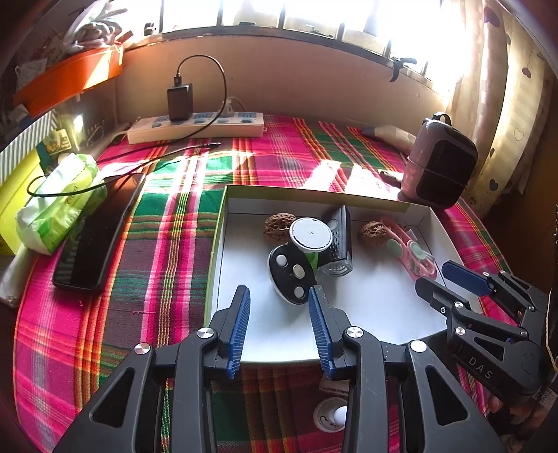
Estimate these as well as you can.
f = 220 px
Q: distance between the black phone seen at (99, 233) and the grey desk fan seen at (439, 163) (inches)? Straight line: 16.7 in.
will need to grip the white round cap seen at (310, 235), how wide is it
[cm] About 3.4 cm, judging by the image.
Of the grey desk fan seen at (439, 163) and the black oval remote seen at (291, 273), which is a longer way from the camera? The grey desk fan, I'd say.
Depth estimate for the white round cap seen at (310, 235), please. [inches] That's 6.4 in.
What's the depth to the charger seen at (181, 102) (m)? 0.289 m or so.
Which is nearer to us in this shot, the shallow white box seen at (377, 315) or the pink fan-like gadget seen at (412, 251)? The shallow white box, by the look of it.
